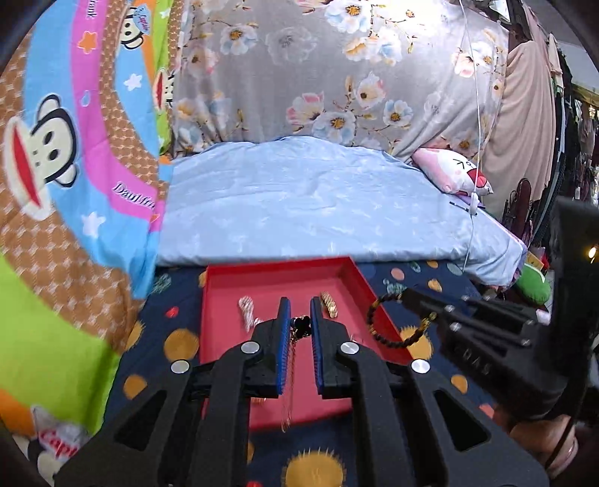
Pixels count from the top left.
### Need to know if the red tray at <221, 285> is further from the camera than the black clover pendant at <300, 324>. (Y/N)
Y

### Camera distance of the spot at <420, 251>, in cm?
The spot at <420, 251> sits about 47.2 centimetres away.

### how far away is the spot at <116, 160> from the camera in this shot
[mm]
402 millimetres.

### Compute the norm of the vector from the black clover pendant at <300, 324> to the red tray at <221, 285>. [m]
approx 0.268 metres

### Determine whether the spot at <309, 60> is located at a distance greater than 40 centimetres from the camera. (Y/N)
Y

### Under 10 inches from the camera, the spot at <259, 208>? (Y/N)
N

